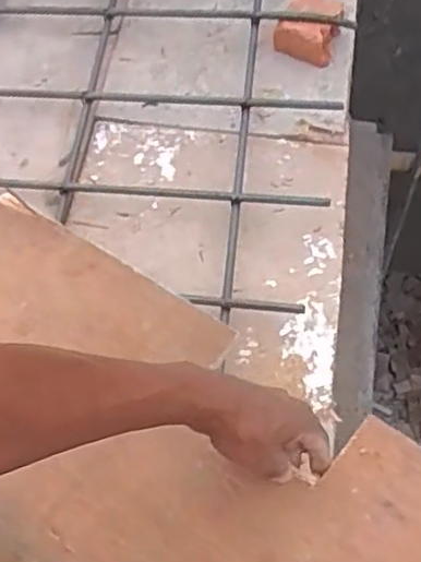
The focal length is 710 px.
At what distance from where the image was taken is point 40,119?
928mm

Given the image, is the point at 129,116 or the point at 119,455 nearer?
the point at 119,455

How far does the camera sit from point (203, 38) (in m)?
0.98

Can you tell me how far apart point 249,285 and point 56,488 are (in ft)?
1.07

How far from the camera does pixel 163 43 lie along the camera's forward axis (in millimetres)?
977

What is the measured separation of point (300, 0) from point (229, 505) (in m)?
0.68

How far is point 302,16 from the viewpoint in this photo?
94.6cm

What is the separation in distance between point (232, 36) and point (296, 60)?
9.1 cm

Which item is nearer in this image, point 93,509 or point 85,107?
point 93,509

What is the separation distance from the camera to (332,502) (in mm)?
559

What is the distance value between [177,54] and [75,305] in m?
0.45

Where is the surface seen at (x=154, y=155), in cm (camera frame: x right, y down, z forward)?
(-7.1, -15.6, 90.0)

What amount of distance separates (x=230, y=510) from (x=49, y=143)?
1.779 ft

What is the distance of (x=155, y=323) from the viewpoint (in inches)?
25.90

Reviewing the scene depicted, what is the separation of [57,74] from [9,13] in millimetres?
118

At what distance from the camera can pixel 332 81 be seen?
953 millimetres

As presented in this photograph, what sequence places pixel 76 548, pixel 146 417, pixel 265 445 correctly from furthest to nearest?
pixel 76 548 → pixel 265 445 → pixel 146 417

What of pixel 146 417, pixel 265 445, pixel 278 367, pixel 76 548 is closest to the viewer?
pixel 146 417

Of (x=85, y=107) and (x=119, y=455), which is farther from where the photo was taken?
(x=85, y=107)

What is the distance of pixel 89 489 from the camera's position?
59.3 centimetres

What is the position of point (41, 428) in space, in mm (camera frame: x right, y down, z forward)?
(-88, 77, 363)

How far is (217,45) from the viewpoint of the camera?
98.1 cm

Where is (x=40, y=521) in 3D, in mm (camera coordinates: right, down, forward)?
(-145, 205, 587)
